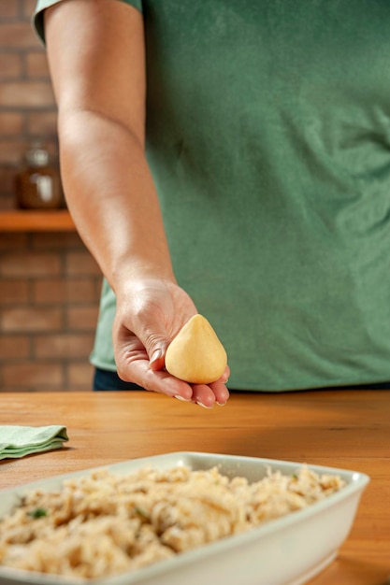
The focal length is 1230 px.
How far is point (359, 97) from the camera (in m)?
1.56
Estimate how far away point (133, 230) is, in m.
1.41
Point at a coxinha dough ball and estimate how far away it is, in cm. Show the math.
Pixel: (196, 353)
Opposite edges: (195, 315), (197, 383)
Size in pixels = sqrt((197 - 195)^2 + (383 - 315)^2) = 68 px
Real size ≈ 6.8 cm
Distance from the camera = focal length * real size / size in pixels = 1230 * 6.8 / 68 = 123.0 cm
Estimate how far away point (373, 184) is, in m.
1.59
